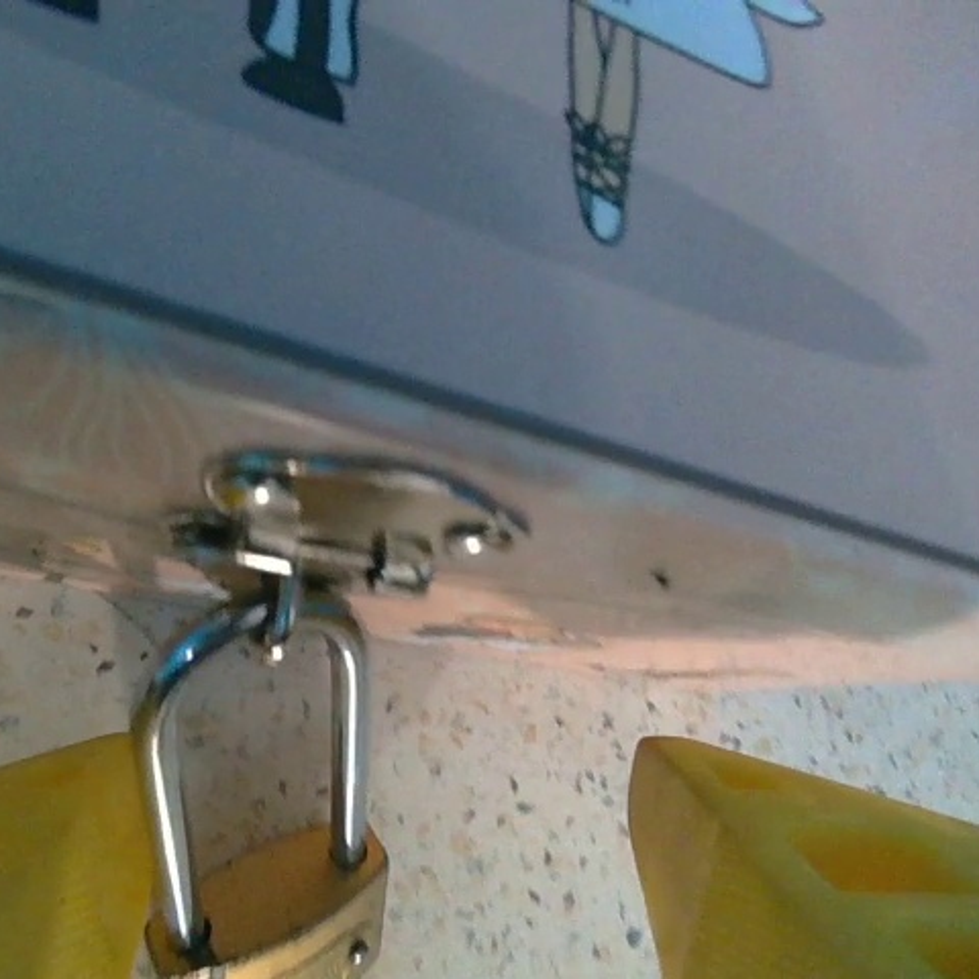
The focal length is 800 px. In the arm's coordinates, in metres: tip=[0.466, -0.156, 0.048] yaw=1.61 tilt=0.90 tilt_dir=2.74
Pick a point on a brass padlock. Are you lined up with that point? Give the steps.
Brass padlock: pixel (266, 908)
Where the gripper would land if lowered straight down: (290, 771)
Gap right in the image: about -0.011 m
Gap up in the image: about -0.015 m
Image right, in the arm's axes = (cos(yaw), sin(yaw)) = (cos(1.61), sin(1.61)) = (-0.039, 0.999)
Image up, in the arm's axes = (-sin(yaw), cos(yaw)) = (-0.999, -0.039)
Move = gap right * image right + gap up * image up = -0.011 * (-0.039, 0.999) + (-0.015) * (-0.999, -0.039) = (0.015, -0.010) m
New position = tip + move = (0.466, -0.156) + (0.015, -0.010) = (0.481, -0.166) m
Length of the move = sqrt(0.015^2 + (-0.010)^2) = 0.018 m
Lined up (within 0.02 m)? 0.018 < 0.02, so yes
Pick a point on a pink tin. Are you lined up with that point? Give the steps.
Pink tin: pixel (586, 266)
Where the gripper would land if lowered straight down: (290, 771)
Gap right in the image: about -0.013 m, after correcting for the viewing angle (in raw pixels, the point is right of the landing spot)
Gap up in the image: about 0.036 m
Image right, in the arm's axes = (cos(yaw), sin(yaw)) = (cos(1.61), sin(1.61)) = (-0.039, 0.999)
Image up, in the arm's axes = (-sin(yaw), cos(yaw)) = (-0.999, -0.039)
Move = gap right * image right + gap up * image up = -0.013 * (-0.039, 0.999) + 0.036 * (-0.999, -0.039) = (-0.035, -0.014) m
New position = tip + move = (0.466, -0.156) + (-0.035, -0.014) = (0.431, -0.170) m
Length of the move = sqrt((-0.035)^2 + (-0.014)^2) = 0.038 m
Lined up (within 0.02 m)? 0.038 >= 0.02, so no
